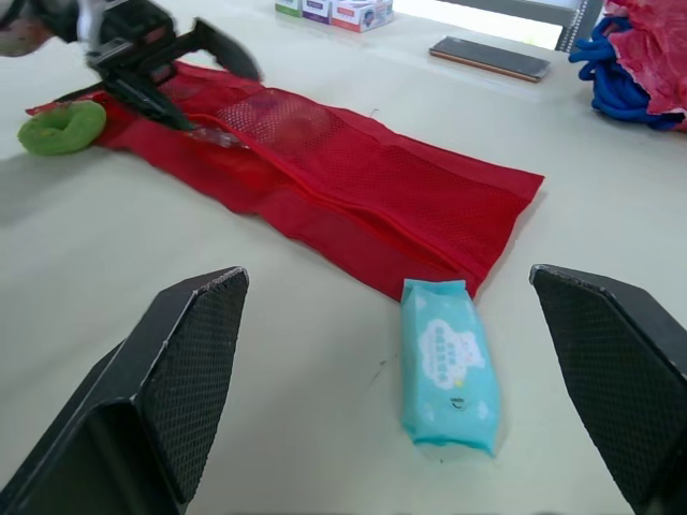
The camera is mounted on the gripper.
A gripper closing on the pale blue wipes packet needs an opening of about 44mm.
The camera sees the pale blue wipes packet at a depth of 199mm.
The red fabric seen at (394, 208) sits 325mm from the camera.
